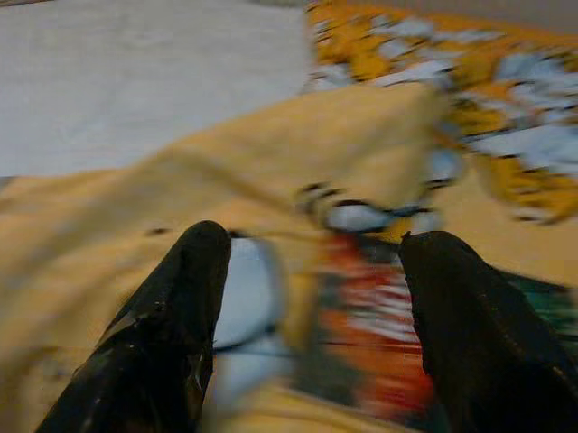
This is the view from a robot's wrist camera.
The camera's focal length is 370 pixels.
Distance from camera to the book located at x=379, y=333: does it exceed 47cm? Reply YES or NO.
NO
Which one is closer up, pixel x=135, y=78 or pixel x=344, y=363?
pixel x=344, y=363
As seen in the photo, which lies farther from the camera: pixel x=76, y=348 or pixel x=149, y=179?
pixel x=149, y=179
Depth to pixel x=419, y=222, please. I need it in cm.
34.7
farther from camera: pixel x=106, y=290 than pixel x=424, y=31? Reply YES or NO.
NO
